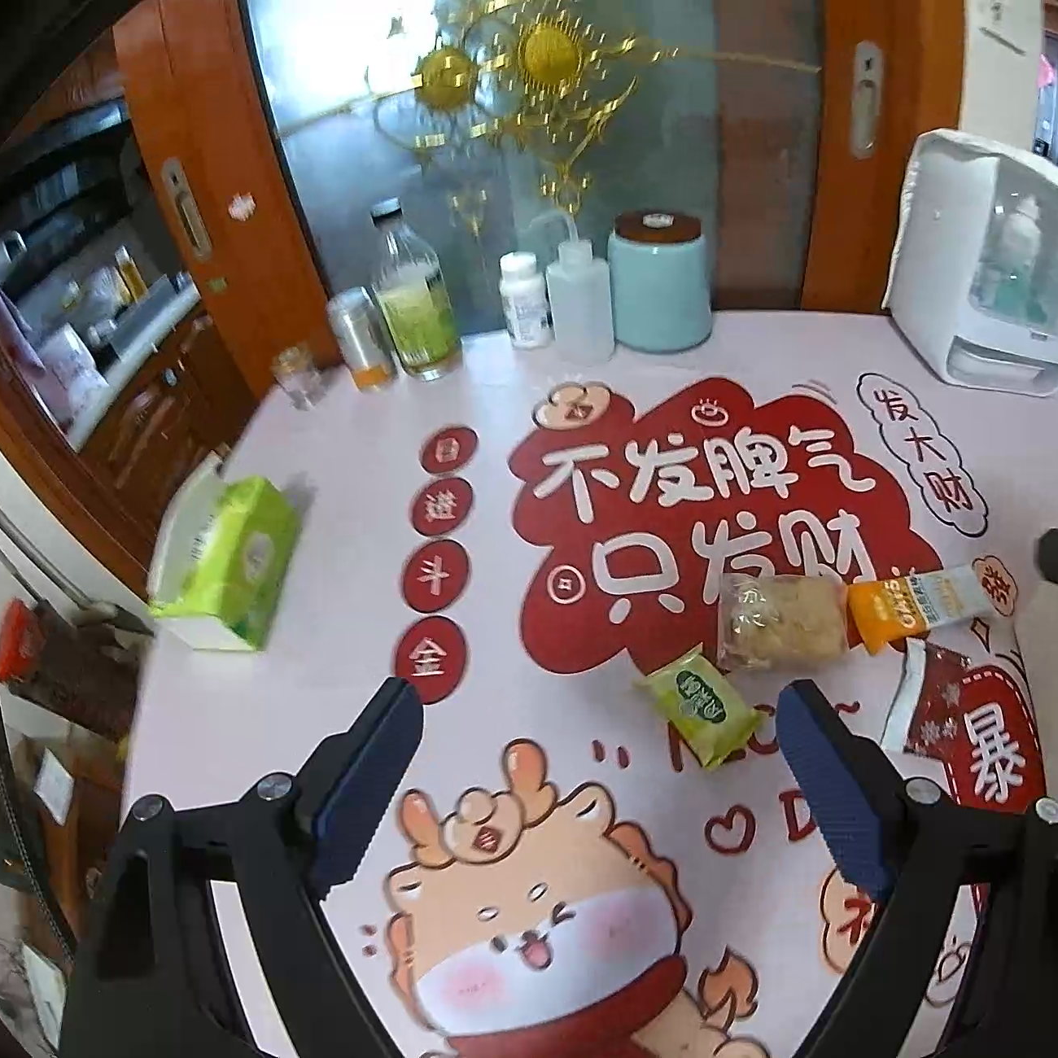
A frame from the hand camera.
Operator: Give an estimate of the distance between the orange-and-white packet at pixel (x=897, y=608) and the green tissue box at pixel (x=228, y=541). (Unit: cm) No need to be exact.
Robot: 48
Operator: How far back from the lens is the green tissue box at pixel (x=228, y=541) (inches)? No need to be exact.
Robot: 12
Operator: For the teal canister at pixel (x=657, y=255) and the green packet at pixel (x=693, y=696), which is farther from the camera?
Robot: teal canister
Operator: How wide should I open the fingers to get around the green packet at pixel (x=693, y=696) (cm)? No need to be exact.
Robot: 4
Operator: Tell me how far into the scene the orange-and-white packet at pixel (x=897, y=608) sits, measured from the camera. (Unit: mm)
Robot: 290
